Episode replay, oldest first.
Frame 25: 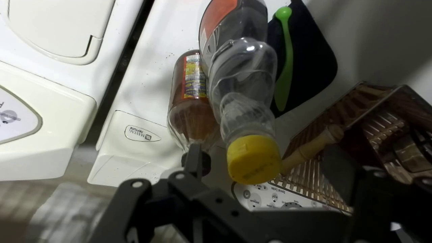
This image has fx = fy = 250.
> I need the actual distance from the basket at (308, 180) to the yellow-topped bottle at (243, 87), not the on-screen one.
388mm.
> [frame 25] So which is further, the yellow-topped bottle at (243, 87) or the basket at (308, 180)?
The basket.
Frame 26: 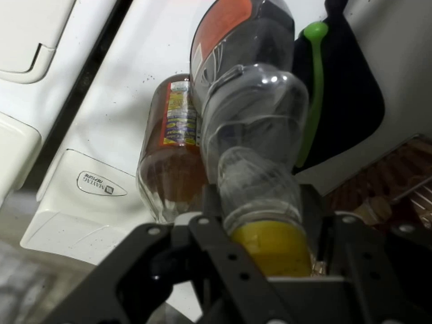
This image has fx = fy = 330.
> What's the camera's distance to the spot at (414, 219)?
414mm.
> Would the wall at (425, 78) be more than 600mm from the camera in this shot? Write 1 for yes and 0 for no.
0
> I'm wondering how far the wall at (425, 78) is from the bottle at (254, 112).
259mm.
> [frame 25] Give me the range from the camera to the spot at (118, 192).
104mm.
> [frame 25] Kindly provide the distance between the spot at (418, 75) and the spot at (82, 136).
570mm.
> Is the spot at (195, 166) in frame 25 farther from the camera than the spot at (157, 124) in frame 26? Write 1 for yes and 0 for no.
0
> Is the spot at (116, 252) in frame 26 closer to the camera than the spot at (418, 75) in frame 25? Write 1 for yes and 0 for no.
1
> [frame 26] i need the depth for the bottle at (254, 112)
185mm.
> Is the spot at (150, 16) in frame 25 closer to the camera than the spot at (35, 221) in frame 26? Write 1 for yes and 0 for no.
1
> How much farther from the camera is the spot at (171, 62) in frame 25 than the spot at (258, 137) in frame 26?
204mm.
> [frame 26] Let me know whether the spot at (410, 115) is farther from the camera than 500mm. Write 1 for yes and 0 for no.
0
